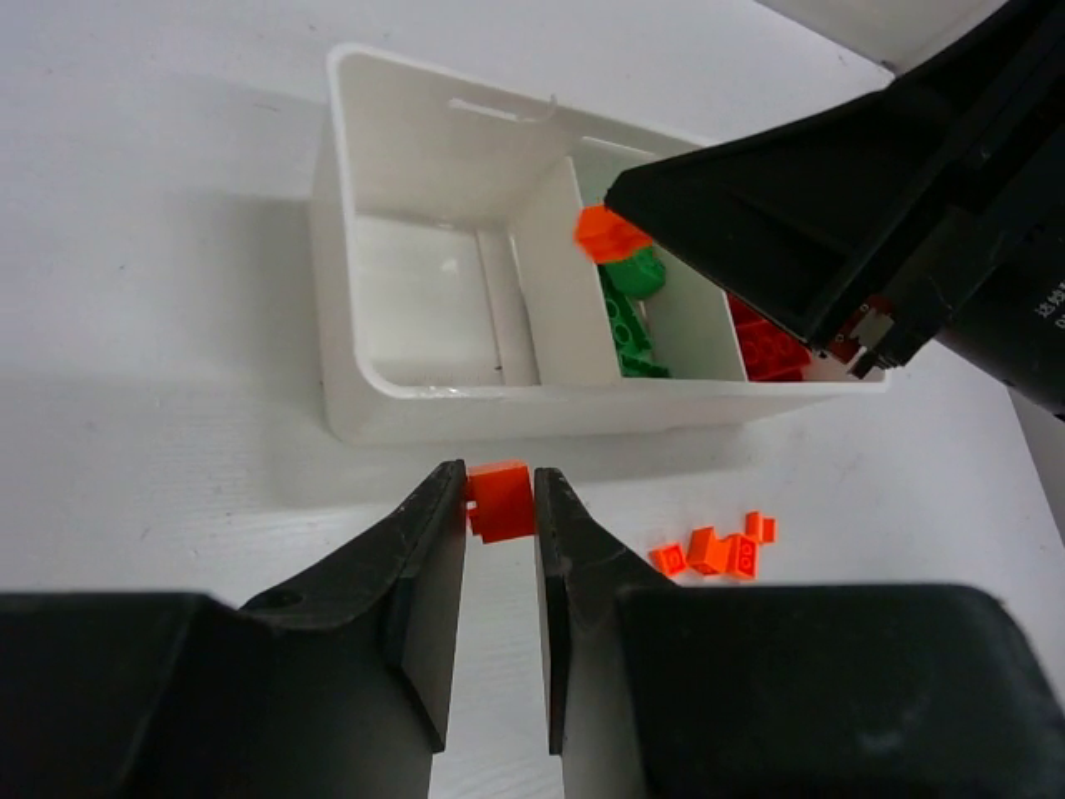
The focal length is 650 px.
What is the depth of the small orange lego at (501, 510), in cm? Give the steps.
Real size ≈ 1.7 cm
Edge pixels: (493, 463), (506, 540)
Size in pixels = sqrt((506 - 493)^2 + (540 - 463)^2) = 78 px
Distance from the camera = focal length * real size / size in pixels = 650 * 1.7 / 78 = 14.2 cm
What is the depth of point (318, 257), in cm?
29.2
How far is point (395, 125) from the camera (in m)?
0.282
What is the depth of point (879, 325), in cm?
16.3
